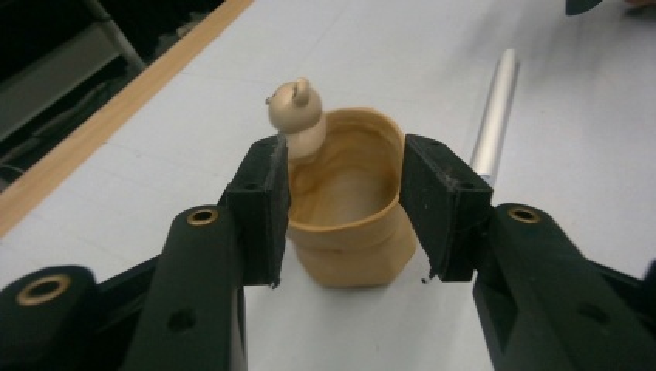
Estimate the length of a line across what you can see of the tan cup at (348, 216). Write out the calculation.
Real size ≈ 9.6 cm
Edges: (336, 110), (357, 285)
Size in pixels = sqrt((357 - 336)^2 + (285 - 110)^2) = 176 px
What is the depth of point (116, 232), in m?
0.266
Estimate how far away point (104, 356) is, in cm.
6.5
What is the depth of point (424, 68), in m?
0.314
